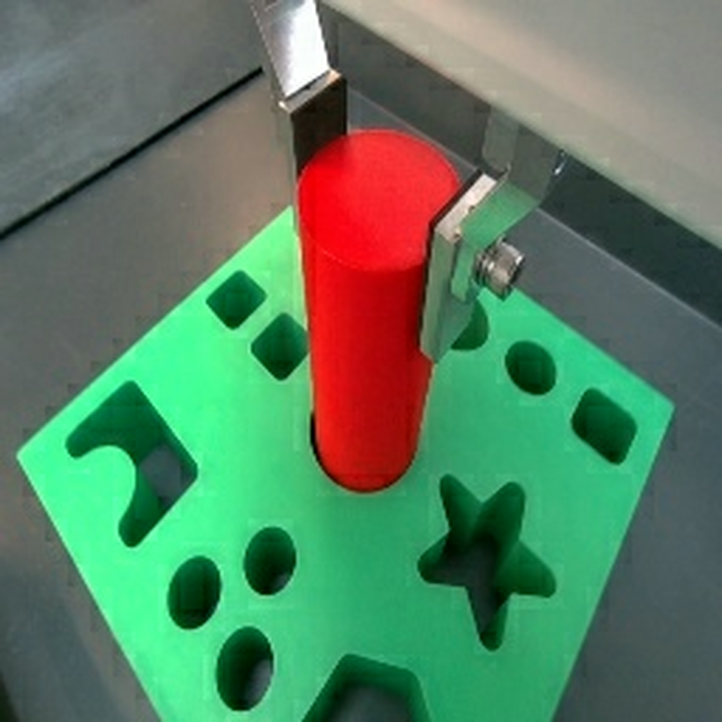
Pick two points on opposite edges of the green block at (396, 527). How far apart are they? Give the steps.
Physical span ≈ 24.6 cm
Edges: (74, 401), (597, 606)
Span in pixels = sqrt((597 - 74)^2 + (606 - 401)^2) = 562 px
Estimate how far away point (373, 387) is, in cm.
14.5
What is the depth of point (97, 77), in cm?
37.2
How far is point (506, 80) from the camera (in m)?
0.076
